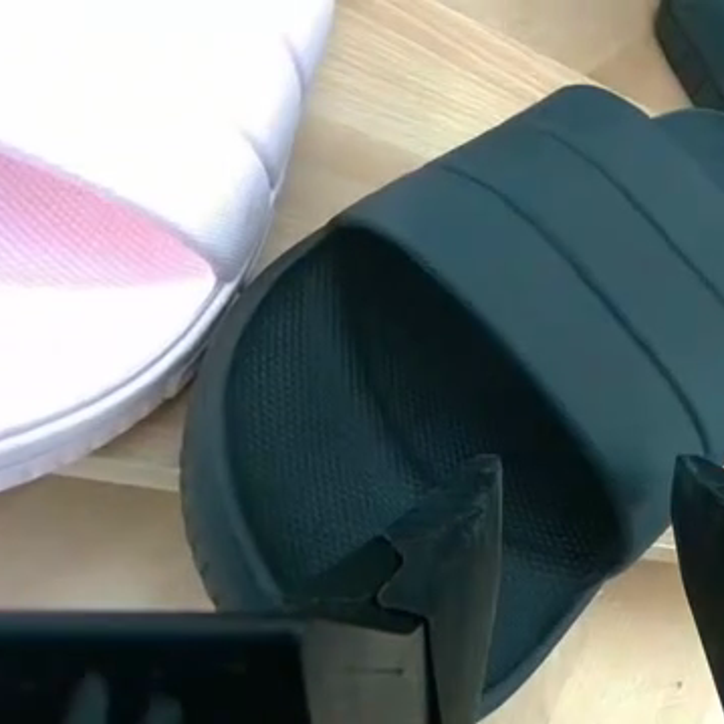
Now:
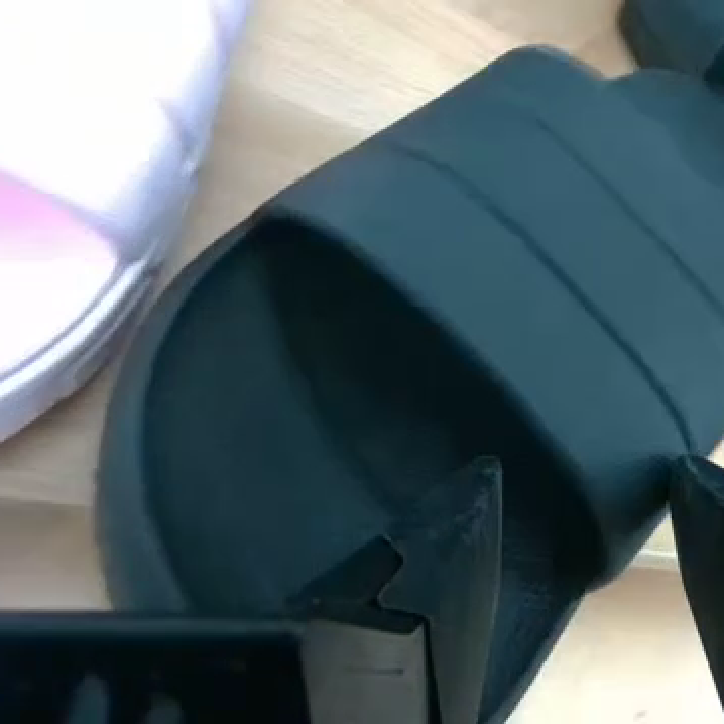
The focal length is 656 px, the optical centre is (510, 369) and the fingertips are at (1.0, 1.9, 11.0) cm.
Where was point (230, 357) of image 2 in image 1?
[306, 360]
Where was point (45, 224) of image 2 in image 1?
[159, 249]
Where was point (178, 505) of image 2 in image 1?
[257, 492]
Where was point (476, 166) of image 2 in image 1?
[533, 190]
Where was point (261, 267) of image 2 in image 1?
[333, 269]
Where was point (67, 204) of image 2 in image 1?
[178, 232]
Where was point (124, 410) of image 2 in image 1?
[204, 405]
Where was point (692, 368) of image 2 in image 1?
[713, 377]
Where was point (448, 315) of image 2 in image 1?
[494, 319]
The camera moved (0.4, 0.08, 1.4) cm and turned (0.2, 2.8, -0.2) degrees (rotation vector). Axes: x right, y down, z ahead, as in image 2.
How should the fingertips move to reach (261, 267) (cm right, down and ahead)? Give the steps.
Same point in image 1: (333, 269)
Lens distortion: small
With the camera's turn undone = (333, 269) rotated by (-0.2, -2.8, 0.2) degrees = (299, 269)
Disparity in x = 299 - 261 = 38 px
Pixels from centre = 299 - 510 = -211 px
Depth = (focal length × move right - pixels from centre × move ahead) / disparity = (656 × 0.4 - (-211) × 1.4) / 38 = (262.4 - (-295.4)) / 38 = 557.8 / 38 = 14.7 cm
Right of the camera = (x - centre x) × depth / focal length = (261 - 510) × 14.7 / 656 = -5.6 cm
Down from the camera = (y - centre y) × depth / focal length = (267 - 369) × 14.7 / 656 = -2.3 cm
From the fingertips = (right, down, depth) - fingertips = (-5.6, -2.3, 14.7) - (1.0, 1.9, 11.0) = (-6.6, -4.2, 3.7) cm
Between the fingers? no
